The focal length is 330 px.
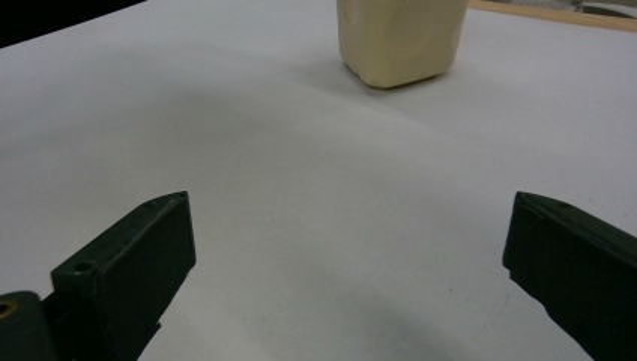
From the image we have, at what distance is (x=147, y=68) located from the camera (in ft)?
1.13

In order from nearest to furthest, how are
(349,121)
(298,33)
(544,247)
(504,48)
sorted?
(544,247), (349,121), (504,48), (298,33)

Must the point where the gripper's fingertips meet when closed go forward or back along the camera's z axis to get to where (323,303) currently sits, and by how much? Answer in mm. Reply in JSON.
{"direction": "forward", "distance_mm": 34}

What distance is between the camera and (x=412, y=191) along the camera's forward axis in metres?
0.19

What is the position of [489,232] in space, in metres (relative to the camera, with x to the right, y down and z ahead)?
(0.086, 0.026, 0.164)

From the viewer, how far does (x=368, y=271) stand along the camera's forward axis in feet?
0.51

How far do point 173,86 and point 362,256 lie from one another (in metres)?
0.25

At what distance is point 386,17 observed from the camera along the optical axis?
21.9 cm

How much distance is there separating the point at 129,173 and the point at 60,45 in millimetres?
333

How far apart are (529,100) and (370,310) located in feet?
0.66

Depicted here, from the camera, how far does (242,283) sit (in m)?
0.16

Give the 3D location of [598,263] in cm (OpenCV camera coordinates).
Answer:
(5.6, 1.7, 6.4)

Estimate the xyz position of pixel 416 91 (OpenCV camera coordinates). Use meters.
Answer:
(0.079, -0.071, 0.261)

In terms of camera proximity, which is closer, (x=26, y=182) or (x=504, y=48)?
(x=26, y=182)

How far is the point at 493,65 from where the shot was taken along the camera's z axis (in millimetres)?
277

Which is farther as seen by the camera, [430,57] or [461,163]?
[430,57]

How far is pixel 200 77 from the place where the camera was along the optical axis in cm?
31.7

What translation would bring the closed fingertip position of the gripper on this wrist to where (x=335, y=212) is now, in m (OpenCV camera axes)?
(0.001, 0.012, 0.070)

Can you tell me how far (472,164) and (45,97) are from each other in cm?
39.0

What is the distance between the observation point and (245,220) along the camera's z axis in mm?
185

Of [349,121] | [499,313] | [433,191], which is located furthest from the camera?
[349,121]

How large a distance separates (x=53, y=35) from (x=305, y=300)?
1.788ft

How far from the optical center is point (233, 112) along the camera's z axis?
26.6 cm

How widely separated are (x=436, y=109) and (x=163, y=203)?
0.21m

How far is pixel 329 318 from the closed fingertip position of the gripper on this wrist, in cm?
6.1

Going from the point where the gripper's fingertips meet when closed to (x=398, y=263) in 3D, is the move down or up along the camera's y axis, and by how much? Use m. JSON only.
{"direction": "down", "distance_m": 0.034}

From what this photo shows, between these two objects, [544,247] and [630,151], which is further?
[630,151]
